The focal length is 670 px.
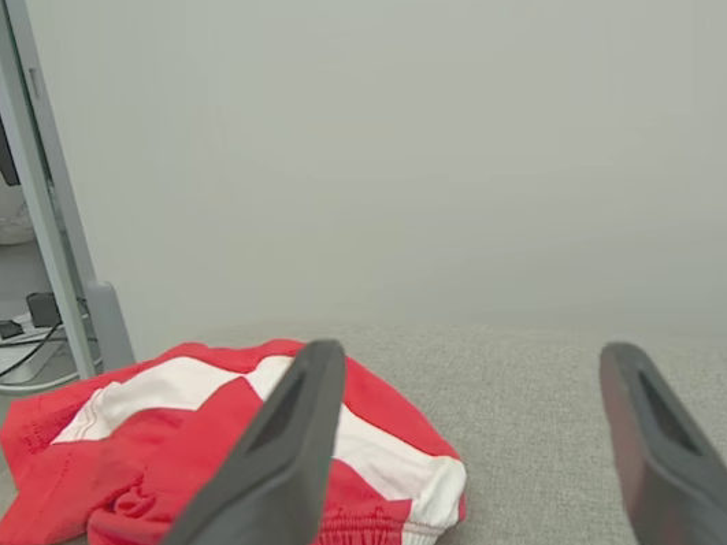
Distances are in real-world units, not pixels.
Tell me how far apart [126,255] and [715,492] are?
3.044 feet

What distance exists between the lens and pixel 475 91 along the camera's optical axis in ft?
2.219

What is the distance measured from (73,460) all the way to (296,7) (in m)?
0.524

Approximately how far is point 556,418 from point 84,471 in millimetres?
225

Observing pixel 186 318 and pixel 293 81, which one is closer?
pixel 293 81

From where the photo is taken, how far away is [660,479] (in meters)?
0.070

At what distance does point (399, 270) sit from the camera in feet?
2.585

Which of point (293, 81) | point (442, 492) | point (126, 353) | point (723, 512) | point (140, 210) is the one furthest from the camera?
point (126, 353)

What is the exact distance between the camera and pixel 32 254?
181.0 centimetres

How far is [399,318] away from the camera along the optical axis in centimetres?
81.3

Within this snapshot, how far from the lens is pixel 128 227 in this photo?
91.2 cm

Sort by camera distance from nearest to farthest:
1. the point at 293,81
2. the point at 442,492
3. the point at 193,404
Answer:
the point at 442,492
the point at 193,404
the point at 293,81

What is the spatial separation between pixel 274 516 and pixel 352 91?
2.241 feet

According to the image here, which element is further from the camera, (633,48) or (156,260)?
(156,260)

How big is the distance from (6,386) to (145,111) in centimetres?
65.0

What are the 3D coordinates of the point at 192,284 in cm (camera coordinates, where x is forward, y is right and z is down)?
(90.9, -21.1, 1.8)

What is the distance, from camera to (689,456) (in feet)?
0.235

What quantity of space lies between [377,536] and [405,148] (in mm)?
543

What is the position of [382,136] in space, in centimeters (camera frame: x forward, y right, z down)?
(73.3, 2.5, -14.4)

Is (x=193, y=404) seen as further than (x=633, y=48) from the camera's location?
No

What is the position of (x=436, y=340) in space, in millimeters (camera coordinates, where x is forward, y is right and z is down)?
(448, 50, 47)

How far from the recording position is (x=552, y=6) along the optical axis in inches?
24.34

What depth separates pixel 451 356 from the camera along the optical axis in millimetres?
418
